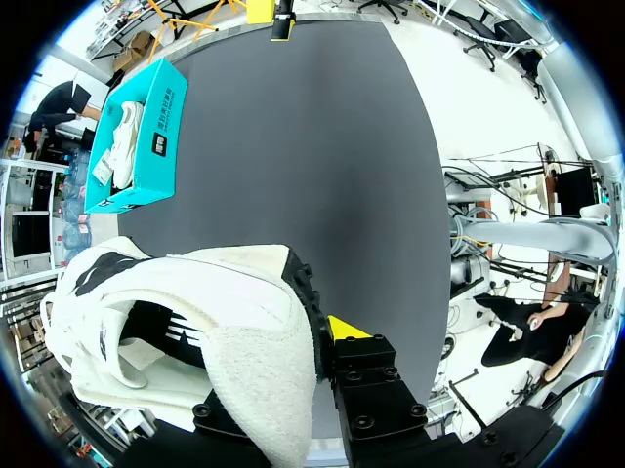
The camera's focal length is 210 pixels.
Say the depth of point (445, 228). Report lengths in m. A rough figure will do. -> 0.43 m
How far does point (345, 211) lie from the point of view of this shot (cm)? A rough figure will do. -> 44 cm
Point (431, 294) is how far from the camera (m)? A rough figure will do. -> 0.44 m
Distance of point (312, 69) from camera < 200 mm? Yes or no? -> No
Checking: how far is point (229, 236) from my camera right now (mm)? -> 452 mm
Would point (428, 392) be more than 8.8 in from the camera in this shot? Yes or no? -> Yes
